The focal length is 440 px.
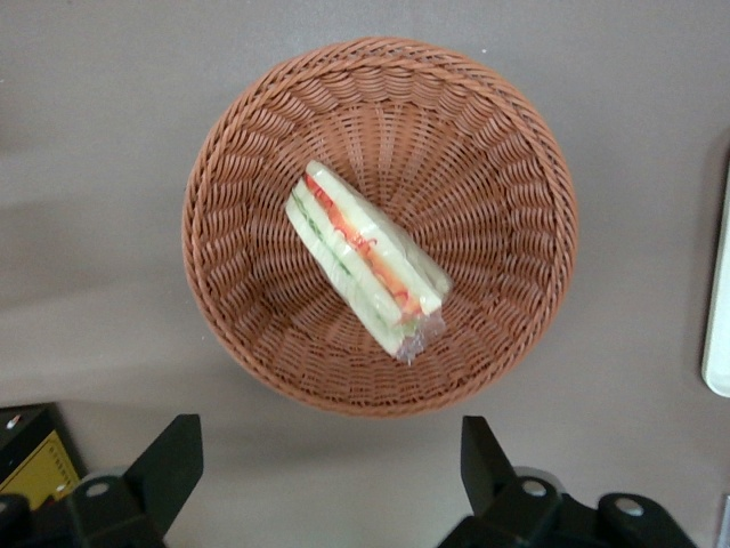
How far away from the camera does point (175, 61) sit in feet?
1.08

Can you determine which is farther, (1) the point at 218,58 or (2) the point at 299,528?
(2) the point at 299,528

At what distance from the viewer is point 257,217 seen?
36.1cm

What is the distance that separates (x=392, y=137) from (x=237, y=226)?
0.464 feet

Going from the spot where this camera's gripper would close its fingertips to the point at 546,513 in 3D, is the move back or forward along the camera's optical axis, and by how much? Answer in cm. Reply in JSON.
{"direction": "back", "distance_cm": 6.9}

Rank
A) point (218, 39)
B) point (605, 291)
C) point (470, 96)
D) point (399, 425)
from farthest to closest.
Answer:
point (399, 425) > point (605, 291) > point (218, 39) > point (470, 96)

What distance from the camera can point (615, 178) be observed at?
0.36 metres

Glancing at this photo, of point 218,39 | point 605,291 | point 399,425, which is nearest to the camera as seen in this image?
point 218,39

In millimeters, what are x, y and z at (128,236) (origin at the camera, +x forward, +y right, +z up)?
(379, -207, 37)

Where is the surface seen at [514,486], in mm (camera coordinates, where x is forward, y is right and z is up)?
(105, 35, -49)

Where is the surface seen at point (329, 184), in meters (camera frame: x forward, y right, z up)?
(0.310, -0.027, 0.067)

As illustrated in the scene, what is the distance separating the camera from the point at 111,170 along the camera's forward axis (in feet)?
1.18

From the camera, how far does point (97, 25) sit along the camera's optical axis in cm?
32.1

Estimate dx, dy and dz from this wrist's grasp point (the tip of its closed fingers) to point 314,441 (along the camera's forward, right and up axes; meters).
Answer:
(0.299, -0.044, -0.116)

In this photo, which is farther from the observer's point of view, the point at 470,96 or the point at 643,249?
the point at 643,249

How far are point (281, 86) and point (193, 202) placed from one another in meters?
0.10

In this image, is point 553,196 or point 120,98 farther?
point 120,98

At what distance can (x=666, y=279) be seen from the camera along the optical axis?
0.40 m

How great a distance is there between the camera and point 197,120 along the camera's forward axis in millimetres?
344

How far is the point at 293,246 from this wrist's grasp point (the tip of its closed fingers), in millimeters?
225

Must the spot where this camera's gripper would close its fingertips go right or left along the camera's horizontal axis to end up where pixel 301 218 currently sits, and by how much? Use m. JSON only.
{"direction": "left", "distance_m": 0.037}

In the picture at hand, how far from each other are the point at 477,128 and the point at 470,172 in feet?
0.12

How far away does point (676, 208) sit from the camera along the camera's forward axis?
0.37 meters

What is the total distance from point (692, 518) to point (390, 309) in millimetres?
497

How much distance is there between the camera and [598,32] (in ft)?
1.06

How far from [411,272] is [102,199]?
0.27 metres

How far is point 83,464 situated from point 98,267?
23.4cm
